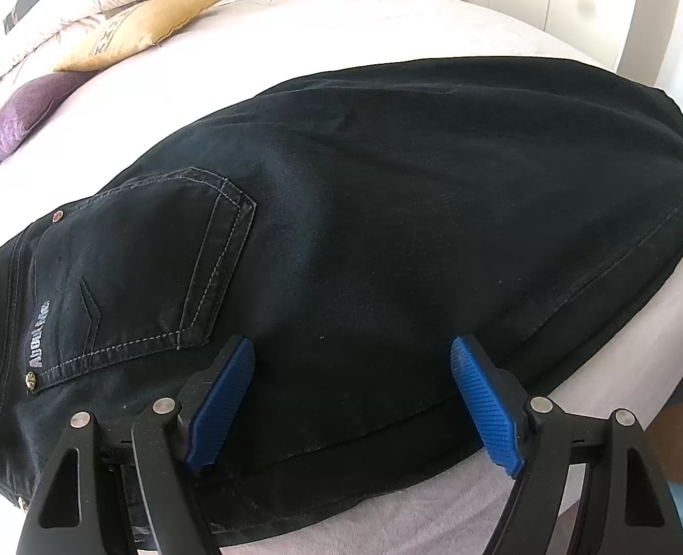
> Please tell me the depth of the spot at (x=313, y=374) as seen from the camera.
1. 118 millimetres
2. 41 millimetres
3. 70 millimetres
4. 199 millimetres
1
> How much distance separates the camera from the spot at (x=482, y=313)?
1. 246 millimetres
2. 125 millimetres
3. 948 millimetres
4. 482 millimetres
2
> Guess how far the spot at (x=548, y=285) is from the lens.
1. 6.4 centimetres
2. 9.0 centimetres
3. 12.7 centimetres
3
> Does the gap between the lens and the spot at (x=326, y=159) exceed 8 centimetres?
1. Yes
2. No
1
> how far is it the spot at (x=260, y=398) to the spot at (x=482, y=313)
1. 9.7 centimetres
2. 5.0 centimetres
1
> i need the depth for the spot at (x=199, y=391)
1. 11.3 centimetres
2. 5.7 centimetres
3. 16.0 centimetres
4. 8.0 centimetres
4
